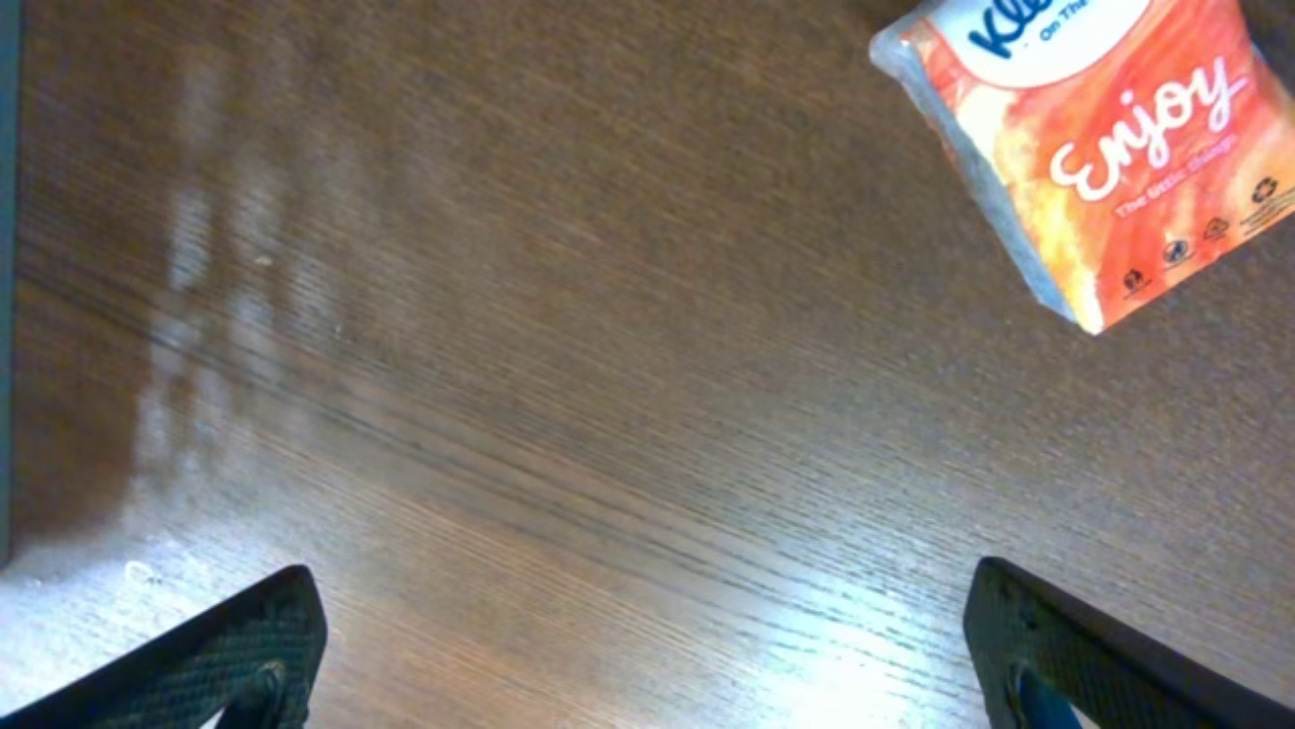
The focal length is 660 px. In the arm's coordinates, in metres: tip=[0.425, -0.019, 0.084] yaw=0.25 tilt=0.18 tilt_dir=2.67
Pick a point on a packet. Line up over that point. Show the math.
Packet: pixel (1107, 108)
Where the gripper would land: (692, 381)
Gap right in the picture ≈ 0.075 m
Gap up in the picture ≈ 0.070 m
Picture right, in the arm's axes = (cos(yaw), sin(yaw)) = (cos(0.25), sin(0.25)) = (0.969, 0.247)
Picture up, in the arm's axes = (-sin(yaw), cos(yaw)) = (-0.247, 0.969)
Move = gap right × picture right + gap up × picture up = 0.075 × (0.969, 0.247) + 0.070 × (-0.247, 0.969) = (0.055, 0.086) m
Target = tip + move = (0.425, -0.019) + (0.055, 0.086) = (0.480, 0.067) m
Length of the move = √(0.055² + 0.086²) = 0.102 m
Lined up already (within 0.02 m)? 0.102 ≥ 0.02, so no
